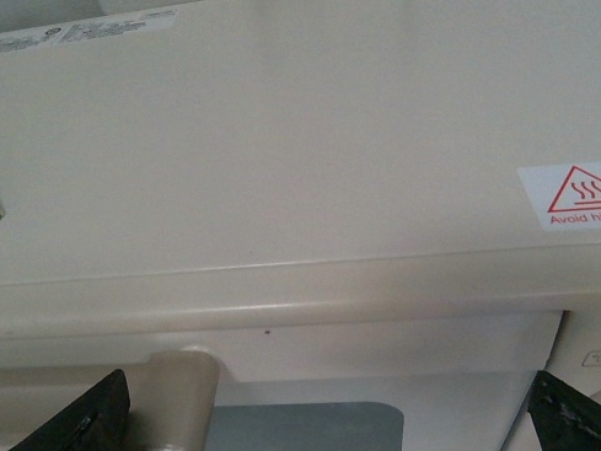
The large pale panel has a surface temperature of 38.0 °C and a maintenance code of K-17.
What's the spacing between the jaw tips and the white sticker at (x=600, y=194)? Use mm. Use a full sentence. The gap between the jaw tips and the white sticker at (x=600, y=194) is about 78 millimetres.
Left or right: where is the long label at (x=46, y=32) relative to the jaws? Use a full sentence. Relative to the end effector, the long label at (x=46, y=32) falls on the left.
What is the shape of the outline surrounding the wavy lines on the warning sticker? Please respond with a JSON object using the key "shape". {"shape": "triangle"}
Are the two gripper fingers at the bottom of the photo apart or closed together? Apart
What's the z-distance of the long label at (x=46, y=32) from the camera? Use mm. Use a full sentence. The z-distance from the camera to the long label at (x=46, y=32) is 249 millimetres.
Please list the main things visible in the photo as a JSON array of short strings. ["large pale panel", "sticker with red print", "long printed label", "beige rounded part", "grey panel with a rounded corner", "two black gripper fingers"]
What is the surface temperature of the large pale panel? The surface temperature of the large pale panel is 38.0 °C.
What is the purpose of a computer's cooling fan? A cooling fan moves air through the computer to carry heat away from its components.
